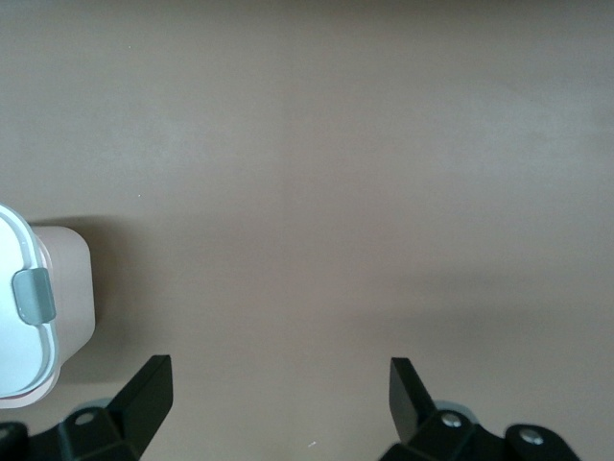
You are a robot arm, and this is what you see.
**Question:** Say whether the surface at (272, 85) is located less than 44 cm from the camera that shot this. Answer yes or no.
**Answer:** no

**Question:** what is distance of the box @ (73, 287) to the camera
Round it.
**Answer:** 51 cm

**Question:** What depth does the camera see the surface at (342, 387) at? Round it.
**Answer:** 60 cm

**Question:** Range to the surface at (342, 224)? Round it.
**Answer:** 58 cm

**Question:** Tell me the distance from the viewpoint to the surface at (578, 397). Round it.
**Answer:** 61 cm

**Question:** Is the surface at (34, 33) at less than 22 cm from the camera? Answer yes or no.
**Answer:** no

